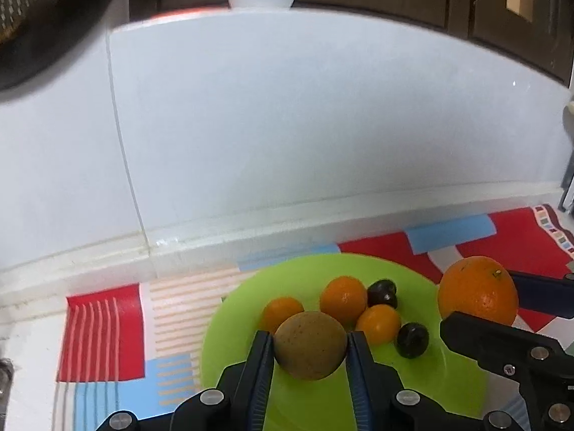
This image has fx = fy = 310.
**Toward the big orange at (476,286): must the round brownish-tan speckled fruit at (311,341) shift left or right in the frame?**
right

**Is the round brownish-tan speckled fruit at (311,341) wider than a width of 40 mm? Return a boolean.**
false

